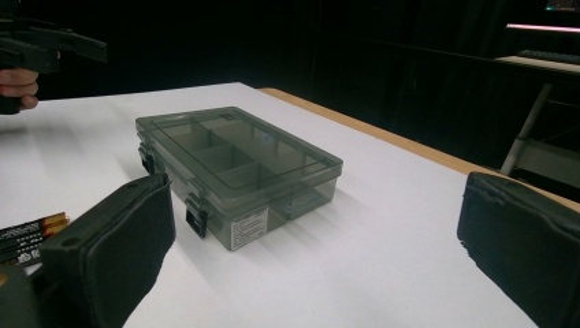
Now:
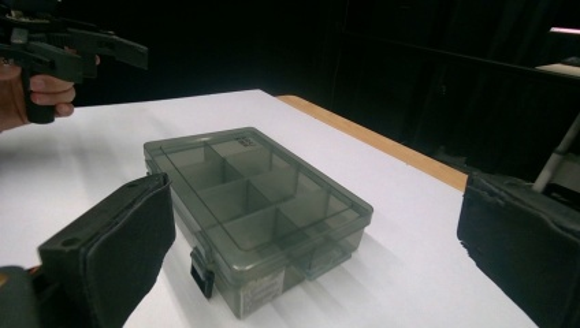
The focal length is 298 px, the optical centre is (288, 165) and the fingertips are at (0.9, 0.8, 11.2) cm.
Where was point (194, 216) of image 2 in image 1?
[189, 168]
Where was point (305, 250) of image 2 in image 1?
[285, 193]
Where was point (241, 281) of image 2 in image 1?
[230, 211]
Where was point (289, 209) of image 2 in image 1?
[270, 164]
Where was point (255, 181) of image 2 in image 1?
[239, 145]
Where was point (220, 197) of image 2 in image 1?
[210, 156]
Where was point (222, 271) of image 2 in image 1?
[214, 205]
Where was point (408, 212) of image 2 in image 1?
[376, 173]
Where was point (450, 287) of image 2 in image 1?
[412, 225]
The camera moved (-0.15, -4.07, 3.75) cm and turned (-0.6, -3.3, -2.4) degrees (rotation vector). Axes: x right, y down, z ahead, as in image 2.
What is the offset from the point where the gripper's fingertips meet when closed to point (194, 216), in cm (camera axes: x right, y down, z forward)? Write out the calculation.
In image 1: (189, 168)
Lens distortion: small
Without the rotation = (189, 168) rotated by (0.6, 3.3, 2.4) degrees = (208, 161)
Shift in y = 161 - 216 = -55 px
Pixels from centre = 161 - 165 = -4 px
Depth = (focal length * move down - pixels from centre * move ahead) / shift = (298 * (-4.07) - (-4) * 3.75) / (-55) = (-1212.86 - (-15)) / (-55) = -1197.86 / (-55) = 21.8 cm
Right of the camera = (x - centre x) * depth / focal length = (194 - 288) * 21.8 / 298 = -6.9 cm
Down from the camera = (y - centre y) * depth / focal length = (216 - 165) * 21.8 / 298 = 3.7 cm
From the fingertips = (right, down, depth) - fingertips = (-6.9, 3.7, 21.8) - (0.9, 0.8, 11.2) = (-7.8, 2.9, 10.6) cm
Between the fingers? no
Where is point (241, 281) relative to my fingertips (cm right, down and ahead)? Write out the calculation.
In image 1: (230, 211)
Lens distortion: small
Without the rotation = (230, 211) rotated by (0.6, 3.3, 2.4) degrees = (246, 205)
Shift in y = 205 - 281 = -76 px
Pixels from centre = 205 - 165 = 40 px
Depth = (focal length * move down - pixels from centre * move ahead) / shift = (298 * (-4.07) - 40 * 3.75) / (-76) = (-1212.86 - 150) / (-76) = -1362.86 / (-76) = 17.9 cm
Right of the camera = (x - centre x) * depth / focal length = (241 - 288) * 17.9 / 298 = -2.8 cm
Down from the camera = (y - centre y) * depth / focal length = (281 - 165) * 17.9 / 298 = 7.0 cm
From the fingertips = (right, down, depth) - fingertips = (-2.8, 7.0, 17.9) - (0.9, 0.8, 11.2) = (-3.7, 6.2, 6.7) cm
Between the fingers? no
